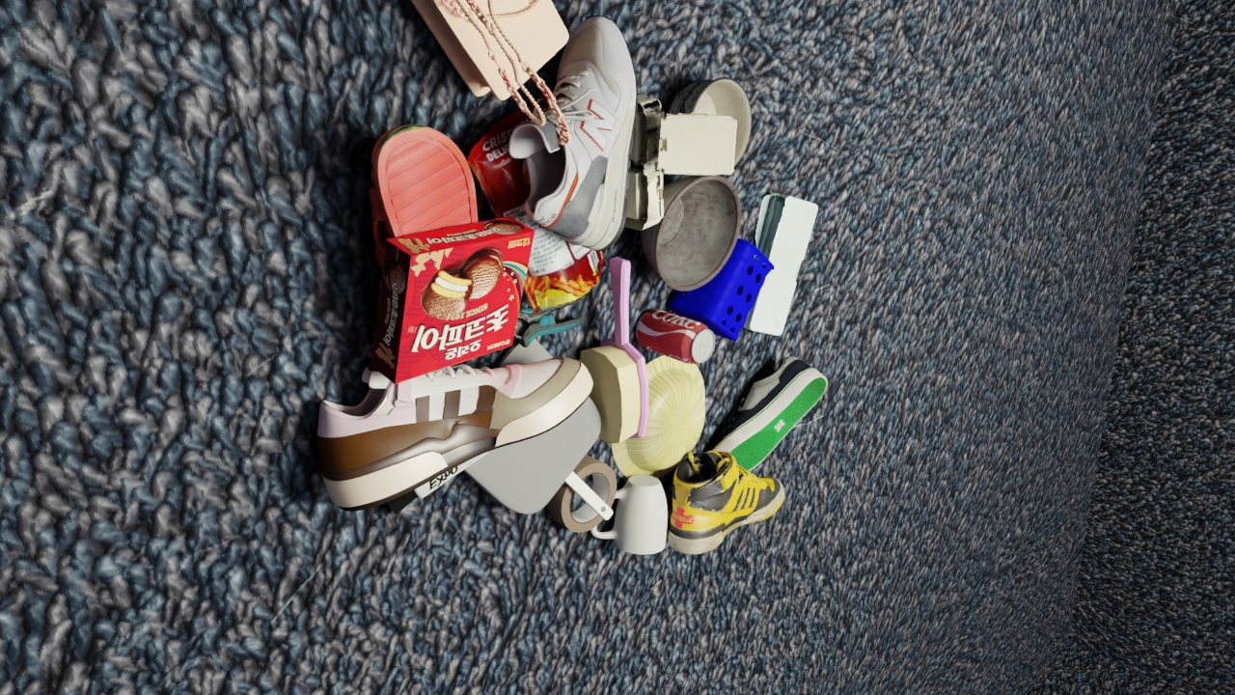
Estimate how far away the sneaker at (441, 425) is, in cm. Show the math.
Opposite edges: (317, 449), (598, 429)
True size across the line of sight: about 28.7 cm
Size in the image = sqrt((598 - 317)^2 + (449 - 429)^2) = 282 px
Focal length: about 890 px
Distance = focal length * true size / size in the image = 890 * 28.7 / 282 = 90.6 cm
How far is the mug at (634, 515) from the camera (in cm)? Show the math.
Opposite edges: (637, 475), (637, 554)
True size across the line of sight: about 10.6 cm
Size in the image = 554 - 475 = 79 px
Distance = focal length * true size / size in the image = 890 * 10.6 / 79 = 119.4 cm
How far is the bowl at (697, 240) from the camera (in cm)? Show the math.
Opposite edges: (689, 177), (689, 291)
True size across the line of sight: about 14.0 cm
Size in the image = 291 - 177 = 114 px
Distance = focal length * true size / size in the image = 890 * 14.0 / 114 = 109.3 cm
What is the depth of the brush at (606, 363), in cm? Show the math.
Opposite edges: (610, 258), (638, 438)
True size across the line of sight: about 21.6 cm
Size in the image = sqrt((638 - 610)^2 + (438 - 258)^2) = 182 px
Distance = focal length * true size / size in the image = 890 * 21.6 / 182 = 105.6 cm
